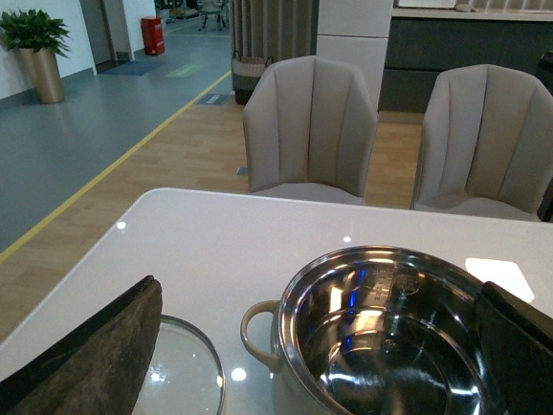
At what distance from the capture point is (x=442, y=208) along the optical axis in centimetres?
135.3

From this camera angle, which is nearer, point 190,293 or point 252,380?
point 252,380

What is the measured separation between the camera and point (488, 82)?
1.297 m

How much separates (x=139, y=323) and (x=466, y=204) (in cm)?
148.1

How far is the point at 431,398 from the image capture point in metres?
0.398

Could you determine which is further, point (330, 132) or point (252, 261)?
point (330, 132)

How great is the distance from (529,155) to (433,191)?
0.332 meters

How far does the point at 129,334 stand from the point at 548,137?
1510 mm

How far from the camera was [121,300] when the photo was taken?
0.087 metres

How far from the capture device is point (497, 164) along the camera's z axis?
1.348 meters

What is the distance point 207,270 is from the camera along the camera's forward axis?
2.148 feet

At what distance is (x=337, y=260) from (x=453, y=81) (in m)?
1.112

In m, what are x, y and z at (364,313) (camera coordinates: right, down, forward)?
(0.106, 0.127, 0.455)

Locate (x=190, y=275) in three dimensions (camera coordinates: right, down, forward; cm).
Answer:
(-14.4, 11.5, 64.2)

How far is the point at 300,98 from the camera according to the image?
4.615ft

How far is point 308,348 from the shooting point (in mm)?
417

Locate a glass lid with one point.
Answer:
(182,379)
